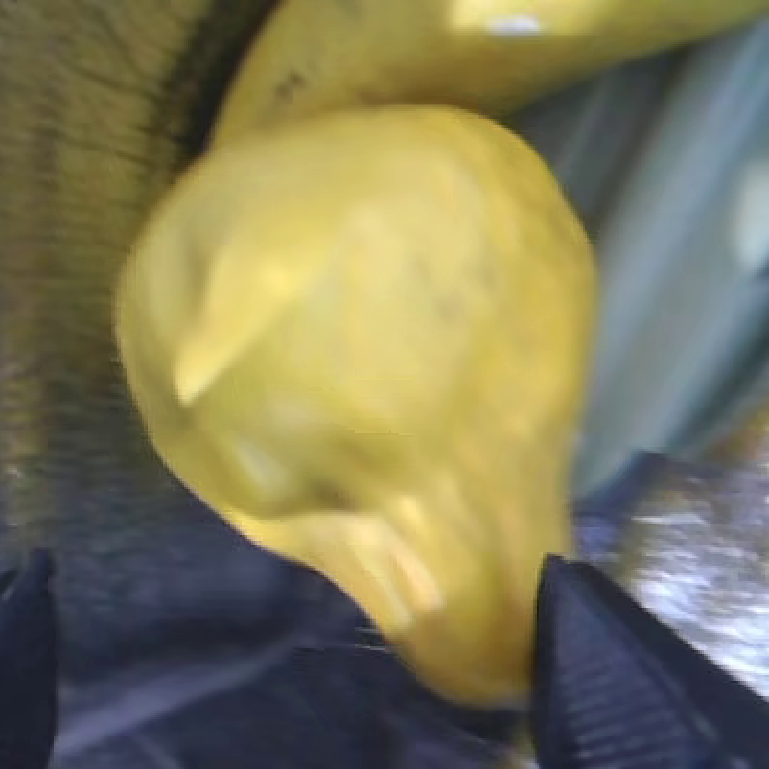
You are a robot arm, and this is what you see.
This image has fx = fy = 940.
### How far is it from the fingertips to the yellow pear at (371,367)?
3.6cm.

